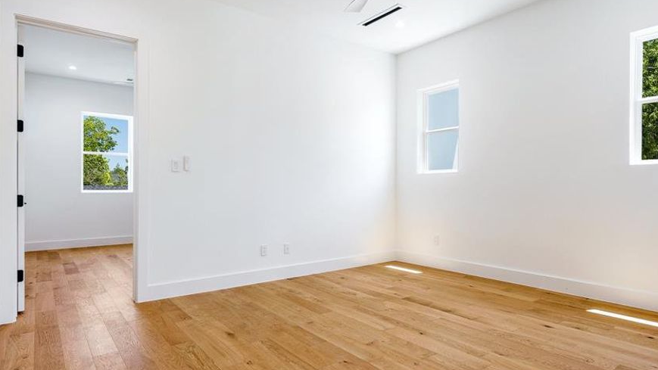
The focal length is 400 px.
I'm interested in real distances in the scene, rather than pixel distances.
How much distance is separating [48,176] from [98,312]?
14.6 feet

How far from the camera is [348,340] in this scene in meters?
2.57

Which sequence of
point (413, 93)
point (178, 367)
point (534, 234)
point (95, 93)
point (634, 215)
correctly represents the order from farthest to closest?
point (95, 93), point (413, 93), point (534, 234), point (634, 215), point (178, 367)

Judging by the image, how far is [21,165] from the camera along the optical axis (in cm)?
312

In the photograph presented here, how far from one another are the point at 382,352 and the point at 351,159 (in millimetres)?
2997

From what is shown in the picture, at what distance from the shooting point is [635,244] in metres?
3.28

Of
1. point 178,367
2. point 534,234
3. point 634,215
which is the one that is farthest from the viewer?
point 534,234

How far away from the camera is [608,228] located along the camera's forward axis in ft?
11.3

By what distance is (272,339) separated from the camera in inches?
102

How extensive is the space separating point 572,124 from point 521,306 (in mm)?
1757

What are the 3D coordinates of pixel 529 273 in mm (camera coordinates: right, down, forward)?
(2025, 896, 3991)

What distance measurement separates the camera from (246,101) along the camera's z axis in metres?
4.13

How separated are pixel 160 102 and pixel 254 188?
121 cm

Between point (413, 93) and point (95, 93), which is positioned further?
point (95, 93)

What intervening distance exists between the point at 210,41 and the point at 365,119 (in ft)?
7.14

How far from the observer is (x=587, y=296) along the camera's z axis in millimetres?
3537

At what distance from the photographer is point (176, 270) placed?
3636 mm

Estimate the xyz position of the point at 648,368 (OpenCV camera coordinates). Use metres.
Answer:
(1.76, 1.01, 2.16)

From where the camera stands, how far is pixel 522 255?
4.06 metres

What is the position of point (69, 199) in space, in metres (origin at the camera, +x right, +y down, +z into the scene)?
(-4.33, 0.24, 6.63)

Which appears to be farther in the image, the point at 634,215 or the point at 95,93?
the point at 95,93

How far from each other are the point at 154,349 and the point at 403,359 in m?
1.51
